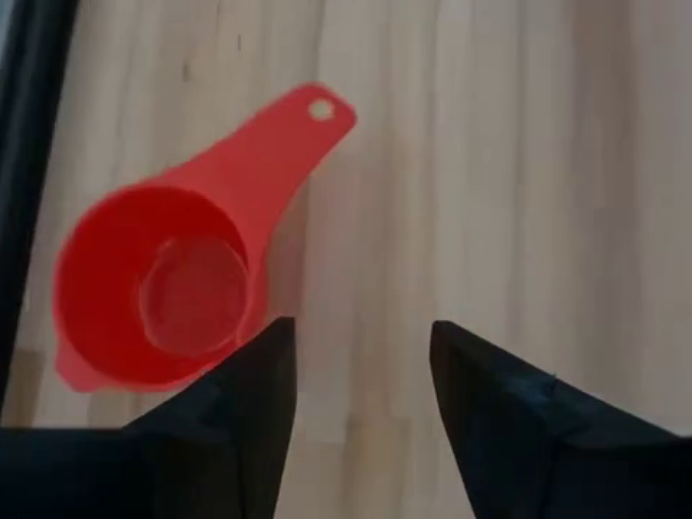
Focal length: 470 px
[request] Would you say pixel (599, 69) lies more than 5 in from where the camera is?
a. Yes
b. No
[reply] a
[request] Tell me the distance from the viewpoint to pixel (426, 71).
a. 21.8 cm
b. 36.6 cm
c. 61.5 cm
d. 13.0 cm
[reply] a
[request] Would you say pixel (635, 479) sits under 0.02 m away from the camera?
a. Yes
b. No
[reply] b
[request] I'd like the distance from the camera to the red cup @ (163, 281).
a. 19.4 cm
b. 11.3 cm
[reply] a
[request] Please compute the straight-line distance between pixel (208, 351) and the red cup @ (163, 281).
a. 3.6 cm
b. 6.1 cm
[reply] a
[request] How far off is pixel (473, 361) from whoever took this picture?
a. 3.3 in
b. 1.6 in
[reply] a
